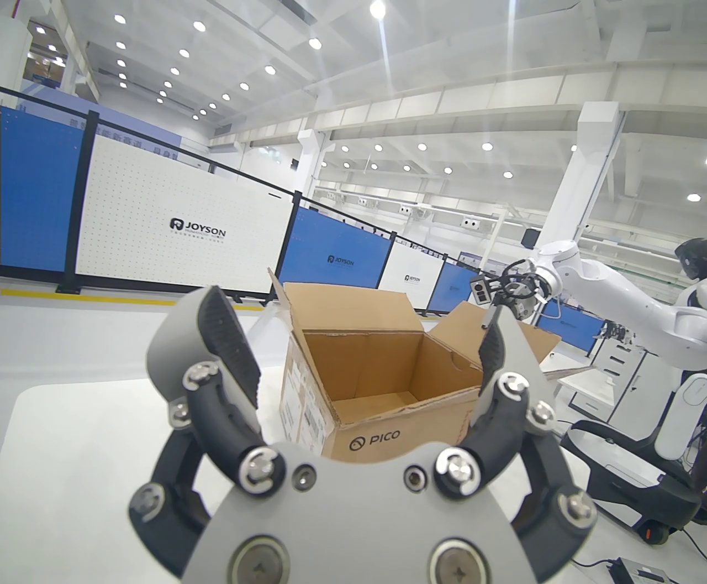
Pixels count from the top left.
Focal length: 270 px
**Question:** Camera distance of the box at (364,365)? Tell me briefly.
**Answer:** I'd estimate 53cm.

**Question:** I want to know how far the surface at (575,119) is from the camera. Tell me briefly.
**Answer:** Its depth is about 647cm.

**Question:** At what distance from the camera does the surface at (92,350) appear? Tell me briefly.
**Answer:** 130cm.

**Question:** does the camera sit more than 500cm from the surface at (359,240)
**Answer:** nope

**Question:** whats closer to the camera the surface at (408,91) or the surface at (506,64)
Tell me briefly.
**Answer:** The surface at (506,64) is the nearer one.

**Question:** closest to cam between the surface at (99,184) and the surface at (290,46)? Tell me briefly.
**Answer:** Should be the surface at (99,184).

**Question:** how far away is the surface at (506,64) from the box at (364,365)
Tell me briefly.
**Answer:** 981cm or so.

